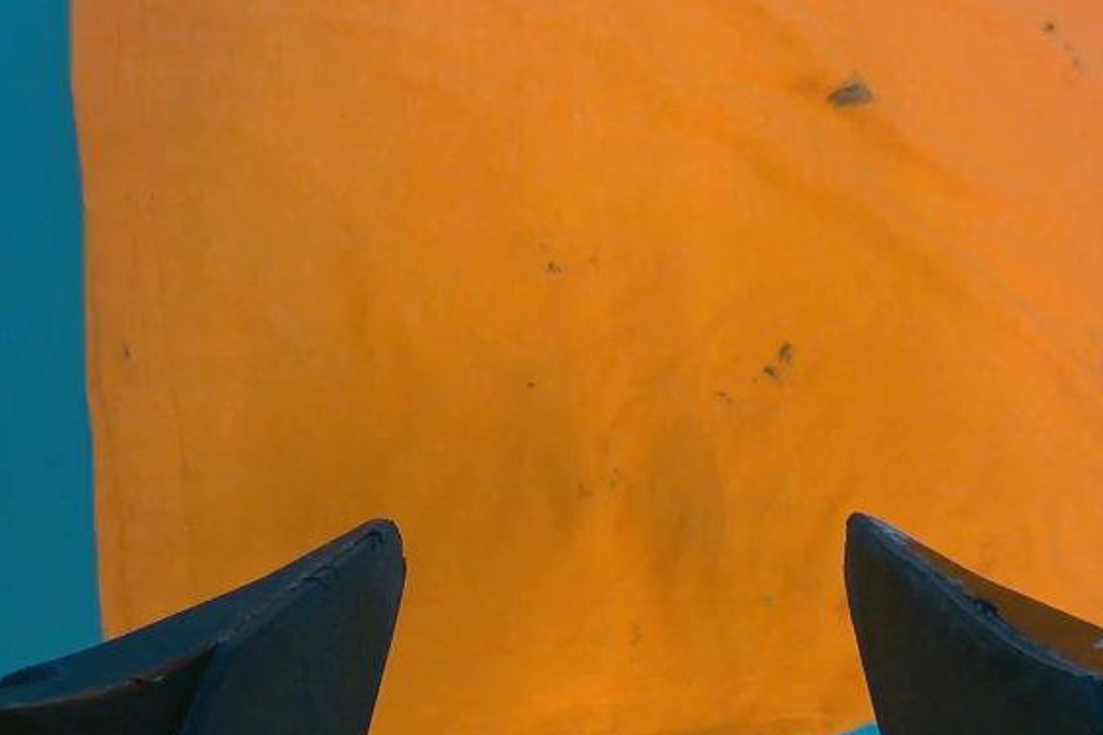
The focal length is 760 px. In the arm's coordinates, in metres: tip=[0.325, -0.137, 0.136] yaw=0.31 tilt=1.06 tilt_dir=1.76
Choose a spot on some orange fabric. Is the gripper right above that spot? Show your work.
Orange fabric: pixel (524, 263)
Where the gripper would land: (553, 552)
Gap right in the image ≈ -0.013 m
Gap up in the image ≈ 0.101 m
Image right, in the arm's axes = (cos(yaw), sin(yaw)) = (cos(0.31), sin(0.31)) = (0.952, 0.305)
Image up, in the arm's axes = (-sin(yaw), cos(yaw)) = (-0.305, 0.952)
Move = gap right × image right + gap up × image up = -0.013 × (0.952, 0.305) + 0.101 × (-0.305, 0.952) = (-0.043, 0.092) m
New position = tip + move = (0.325, -0.137) + (-0.043, 0.092) = (0.282, -0.045) m
Length of the move = √((-0.043)² + 0.092²) = 0.102 m
Lined up (within 0.02 m)? 0.102 ≥ 0.02, so no
